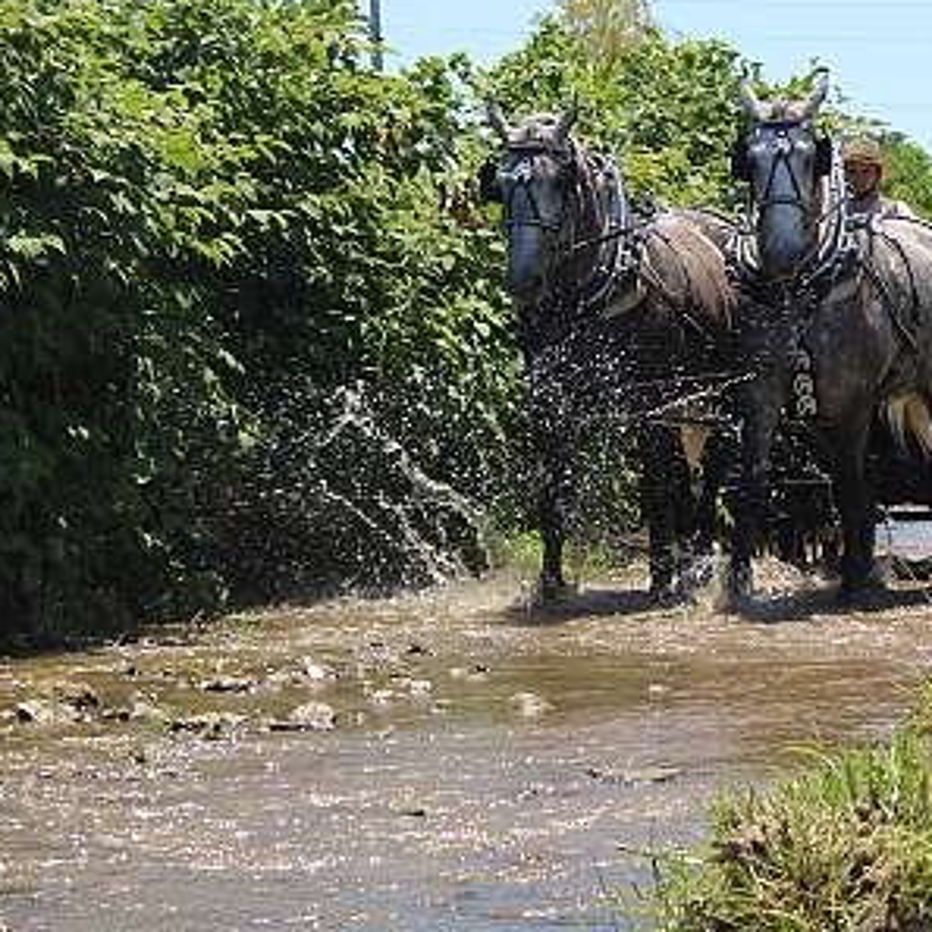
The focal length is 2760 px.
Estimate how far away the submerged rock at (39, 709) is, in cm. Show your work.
Edge pixels: (12, 710), (74, 713)
True size ≈ 24.1 cm
Size in pixels = √((74 - 12)² + (713 - 710)²) = 62 px
Depth = focal length · true size / size in pixels = 2760 · 24.1 / 62 = 1072.8 cm
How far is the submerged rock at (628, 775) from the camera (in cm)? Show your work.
Edge pixels: (584, 773), (682, 774)
True size ≈ 32.6 cm
Size in pixels = √((682 - 584)² + (774 - 773)²) = 98 px
Depth = focal length · true size / size in pixels = 2760 · 32.6 / 98 = 918.1 cm
